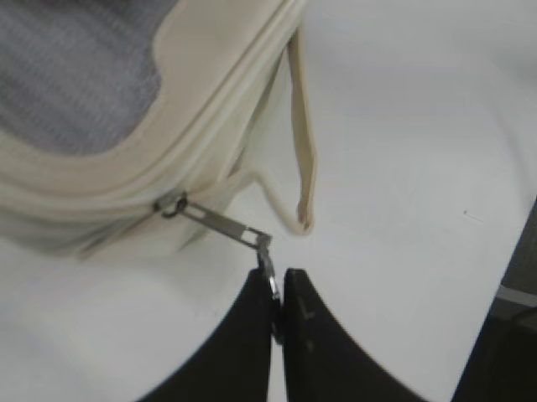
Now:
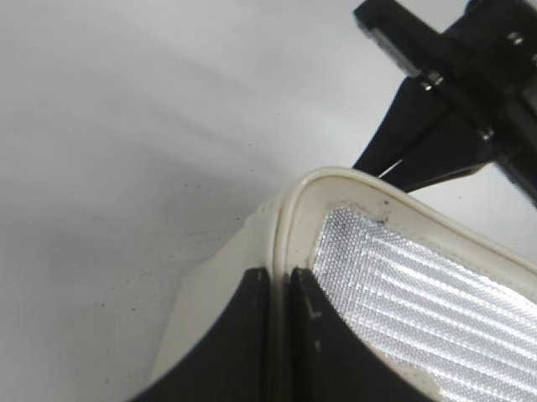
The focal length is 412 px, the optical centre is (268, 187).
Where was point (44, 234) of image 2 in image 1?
out of view
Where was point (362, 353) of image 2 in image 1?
on the gripper
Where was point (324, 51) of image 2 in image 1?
out of view
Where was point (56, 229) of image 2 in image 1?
out of view
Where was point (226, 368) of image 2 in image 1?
on the gripper
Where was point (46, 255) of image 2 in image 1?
out of view
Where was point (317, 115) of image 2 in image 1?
out of view
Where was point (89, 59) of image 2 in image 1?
out of view
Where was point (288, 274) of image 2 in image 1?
moved
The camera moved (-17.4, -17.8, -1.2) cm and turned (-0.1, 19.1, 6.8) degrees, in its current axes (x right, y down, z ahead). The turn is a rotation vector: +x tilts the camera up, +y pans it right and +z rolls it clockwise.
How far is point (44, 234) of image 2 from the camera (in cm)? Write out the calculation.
Match in image 1: out of view, so can't triangulate
Depth by eye ~ 21.8 cm
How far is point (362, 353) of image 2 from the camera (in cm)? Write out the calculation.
Match in image 1: it moves with the camera, so can't triangulate
Depth by eye ~ 7.7 cm
